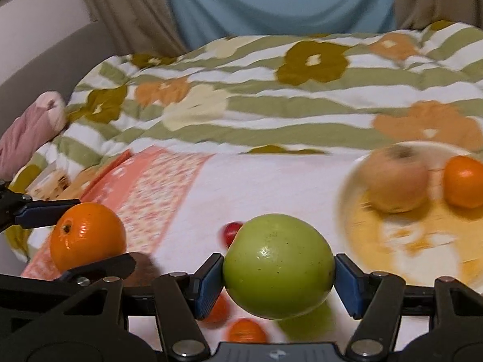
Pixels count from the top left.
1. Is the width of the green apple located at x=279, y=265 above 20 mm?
Yes.
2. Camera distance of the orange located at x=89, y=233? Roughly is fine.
Roughly 156 mm.
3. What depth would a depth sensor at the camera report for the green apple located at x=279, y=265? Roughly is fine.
Roughly 118 mm.
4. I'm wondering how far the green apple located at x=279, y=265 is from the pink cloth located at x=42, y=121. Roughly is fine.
Roughly 1132 mm.
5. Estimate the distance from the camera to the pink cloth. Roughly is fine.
Roughly 831 mm.
